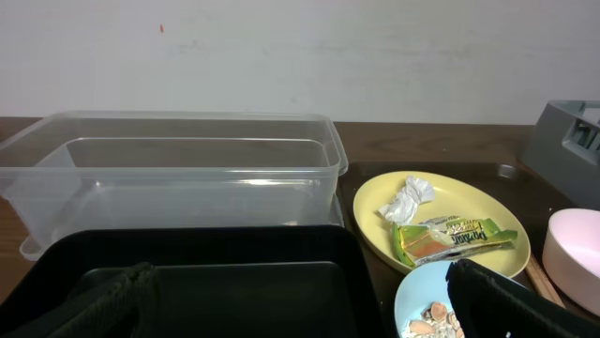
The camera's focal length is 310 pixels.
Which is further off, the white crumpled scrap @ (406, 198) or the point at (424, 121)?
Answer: point at (424, 121)
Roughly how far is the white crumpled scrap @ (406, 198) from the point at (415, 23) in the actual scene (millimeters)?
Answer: 343
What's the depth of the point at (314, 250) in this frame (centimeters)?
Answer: 30.4
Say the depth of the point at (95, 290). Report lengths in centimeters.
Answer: 7.1
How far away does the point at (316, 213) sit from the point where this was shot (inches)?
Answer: 12.0
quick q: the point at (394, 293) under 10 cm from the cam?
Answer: Nope.
